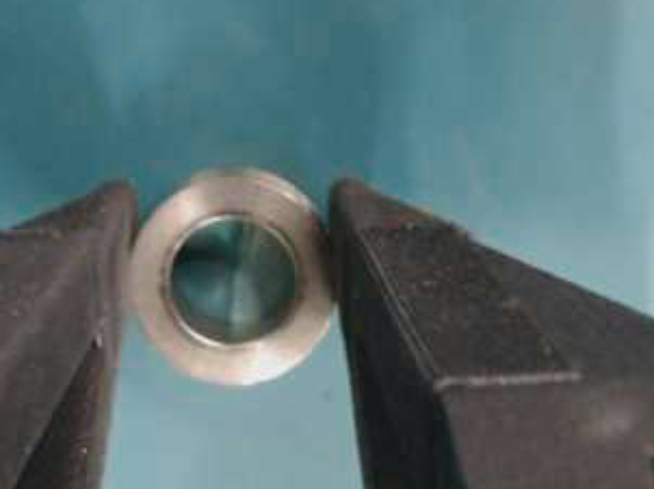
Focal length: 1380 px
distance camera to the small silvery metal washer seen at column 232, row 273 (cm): 16.6
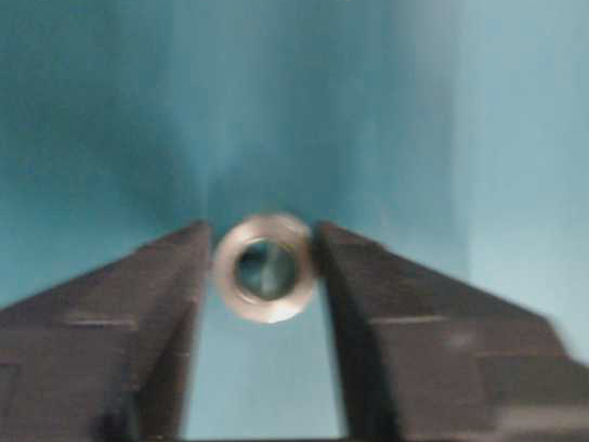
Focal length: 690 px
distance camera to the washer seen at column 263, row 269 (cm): 16.6
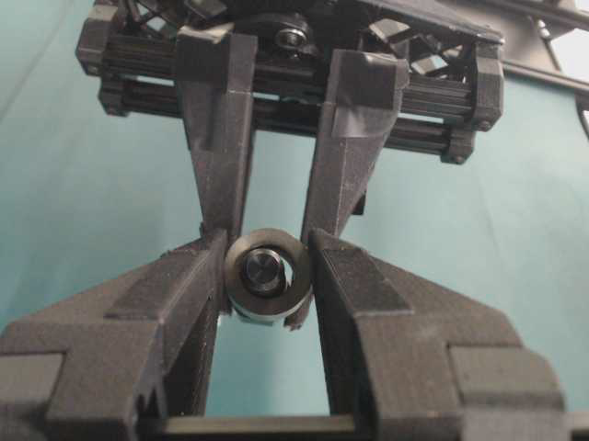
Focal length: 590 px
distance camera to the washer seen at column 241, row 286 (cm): 14.8
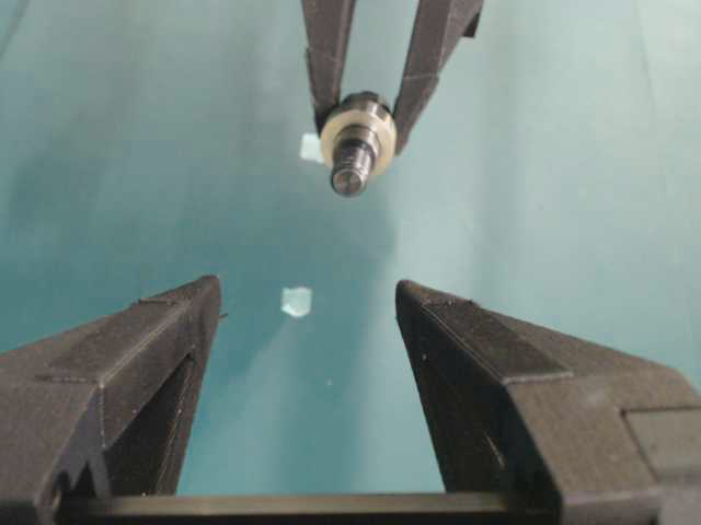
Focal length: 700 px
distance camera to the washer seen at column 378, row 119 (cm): 16.1
